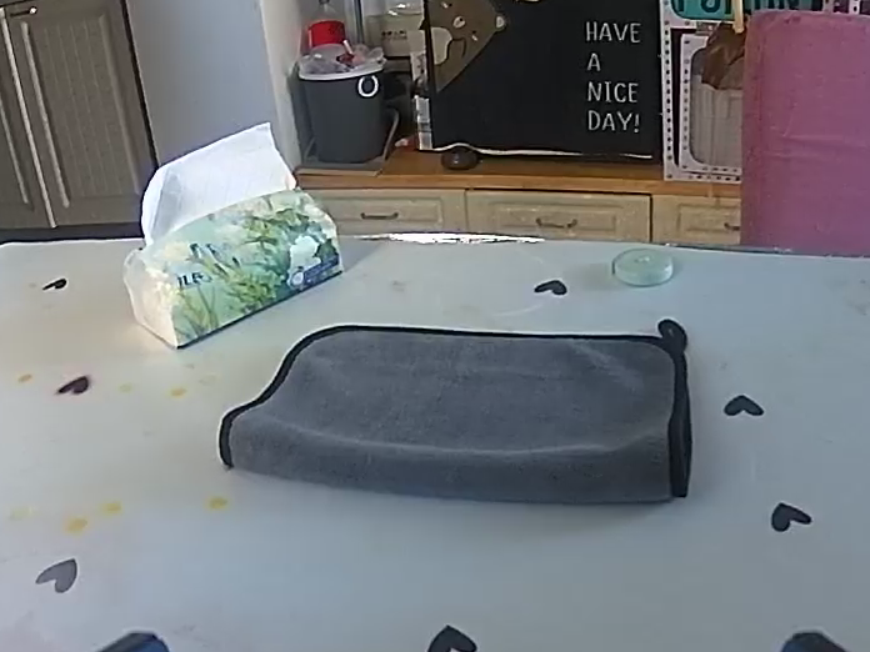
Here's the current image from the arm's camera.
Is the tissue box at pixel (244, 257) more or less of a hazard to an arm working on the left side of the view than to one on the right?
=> more
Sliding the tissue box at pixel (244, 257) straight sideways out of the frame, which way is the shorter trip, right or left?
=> left
